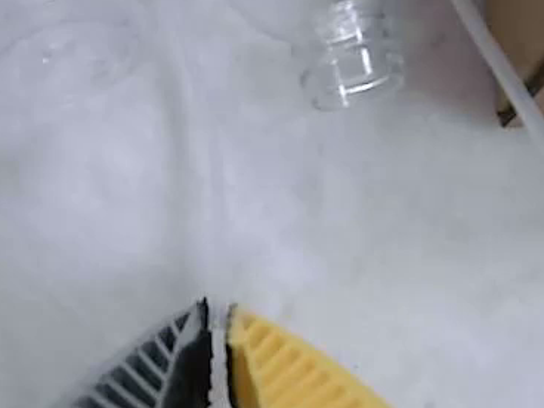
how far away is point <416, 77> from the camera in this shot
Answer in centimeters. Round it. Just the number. 18
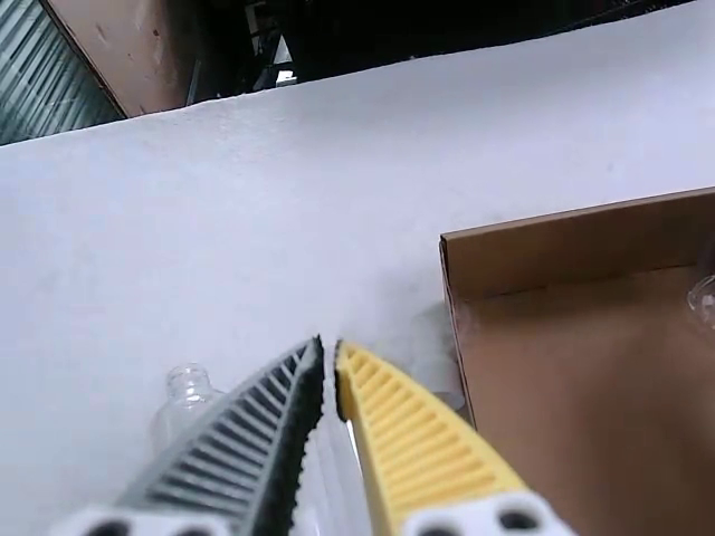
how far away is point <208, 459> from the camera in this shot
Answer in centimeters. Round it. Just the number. 9
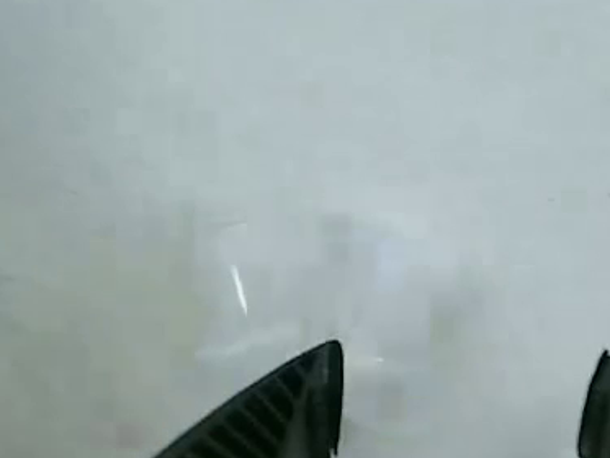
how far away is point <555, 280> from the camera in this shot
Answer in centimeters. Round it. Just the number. 14
